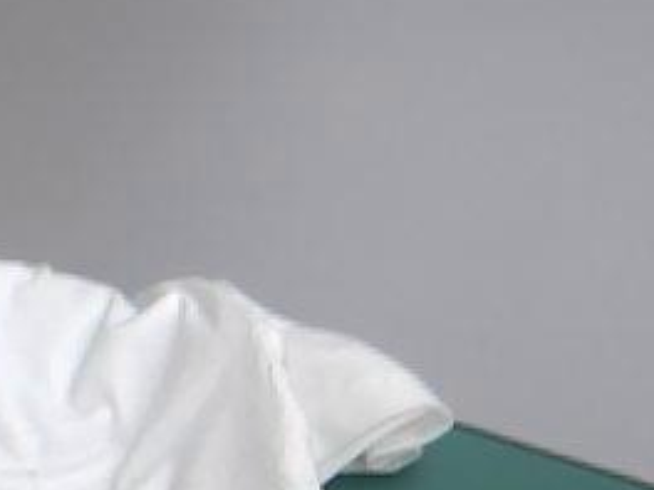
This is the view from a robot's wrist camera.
Please report the distance between the lens and the point at 211,110. Answer in centimetres. Use a full sentence. Answer: The camera is separated from the point at 211,110 by 56.0 cm.
30 cm: is the point at 518,13 farther than that from the camera? Write 1 for yes and 0 for no. Answer: 1
Estimate the distance from the camera to the point at 402,216. Answer in centimetres. Use a full sentence. Answer: The point at 402,216 is at a depth of 54.2 cm.
Find the distance between the point at 377,253 and the camera. Answer in centimetres. Use a full sentence. Answer: The point at 377,253 appears at a camera distance of 52.7 cm.
Find out if the point at 518,407 is farther than 100 cm from the camera
Write 1 for yes and 0 for no. Answer: 0
If I'm looking through this camera, how far away is the point at 112,246 (centimetres)? Use a full sentence. Answer: From the lens, the point at 112,246 is about 50.2 cm away.
